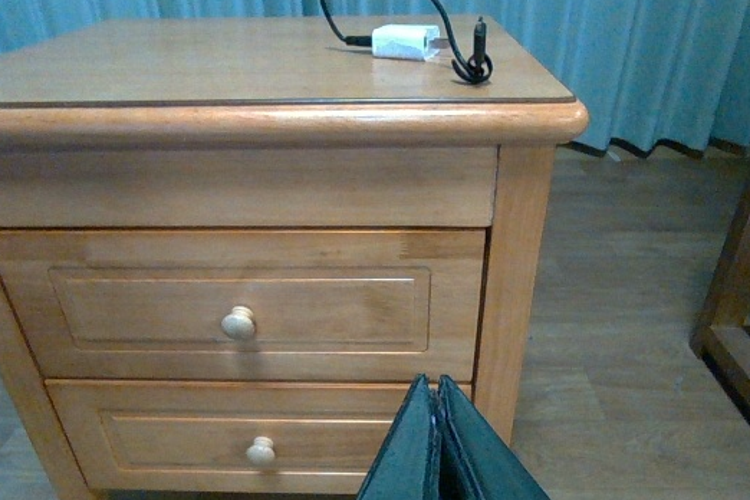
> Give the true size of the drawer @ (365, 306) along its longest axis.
14.4 inches
